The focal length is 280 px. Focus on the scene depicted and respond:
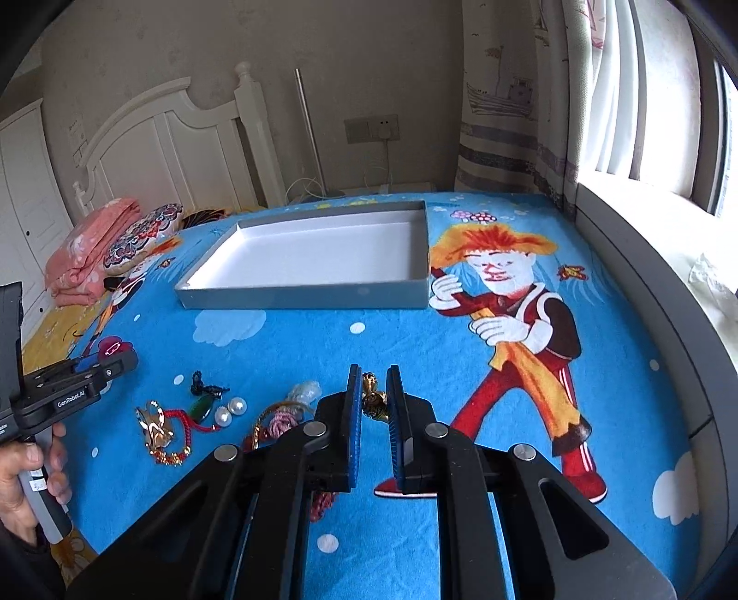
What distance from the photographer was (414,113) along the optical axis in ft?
2.43

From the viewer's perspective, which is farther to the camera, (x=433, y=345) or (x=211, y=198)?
(x=211, y=198)

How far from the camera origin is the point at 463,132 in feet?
1.88

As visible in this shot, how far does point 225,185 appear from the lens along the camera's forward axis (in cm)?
92.8

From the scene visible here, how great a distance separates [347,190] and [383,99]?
1.119ft

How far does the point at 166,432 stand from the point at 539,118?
68.8 cm

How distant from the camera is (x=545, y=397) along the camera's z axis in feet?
0.54

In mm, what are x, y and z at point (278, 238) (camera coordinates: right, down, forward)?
(-133, -96, 388)

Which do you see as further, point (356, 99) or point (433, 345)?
point (356, 99)

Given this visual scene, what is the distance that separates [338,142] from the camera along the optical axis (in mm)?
838

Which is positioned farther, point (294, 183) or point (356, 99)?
point (294, 183)

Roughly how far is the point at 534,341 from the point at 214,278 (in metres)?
0.37

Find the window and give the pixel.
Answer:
(731, 146)

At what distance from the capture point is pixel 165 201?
0.99 meters

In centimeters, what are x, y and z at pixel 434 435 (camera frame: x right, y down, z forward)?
(1.7, 3.5, 7.0)

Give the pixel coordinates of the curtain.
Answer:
(614,83)

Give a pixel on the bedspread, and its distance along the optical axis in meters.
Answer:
(295, 351), 0.231 meters

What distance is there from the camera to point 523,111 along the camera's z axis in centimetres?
42.8

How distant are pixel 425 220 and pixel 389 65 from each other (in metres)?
0.70

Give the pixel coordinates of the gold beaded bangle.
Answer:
(374, 399)

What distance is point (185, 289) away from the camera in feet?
0.90
